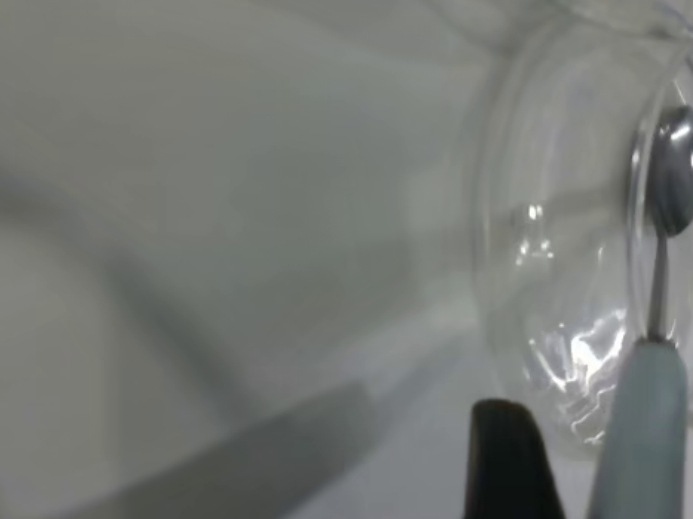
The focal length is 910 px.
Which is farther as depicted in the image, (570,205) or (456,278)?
(570,205)

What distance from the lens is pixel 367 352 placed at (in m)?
0.144

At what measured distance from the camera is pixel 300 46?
0.133 m

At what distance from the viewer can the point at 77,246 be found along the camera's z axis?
0.108 meters

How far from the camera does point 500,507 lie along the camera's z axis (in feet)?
0.306

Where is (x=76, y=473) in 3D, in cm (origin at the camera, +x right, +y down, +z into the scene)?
(-3.2, 2.5, 10.8)

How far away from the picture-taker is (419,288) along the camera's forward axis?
154mm

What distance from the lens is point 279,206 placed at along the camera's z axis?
0.428 ft

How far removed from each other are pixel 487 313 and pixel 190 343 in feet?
0.221

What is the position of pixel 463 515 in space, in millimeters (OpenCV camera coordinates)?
(12, 26, 92)

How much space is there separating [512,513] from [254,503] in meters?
0.047

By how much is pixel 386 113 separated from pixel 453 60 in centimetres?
2.1

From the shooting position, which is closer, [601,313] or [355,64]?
[355,64]

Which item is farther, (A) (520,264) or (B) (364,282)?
(A) (520,264)

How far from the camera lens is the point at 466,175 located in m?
0.162

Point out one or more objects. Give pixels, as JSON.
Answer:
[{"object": "handle", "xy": [643, 469]}]

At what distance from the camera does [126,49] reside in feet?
0.368
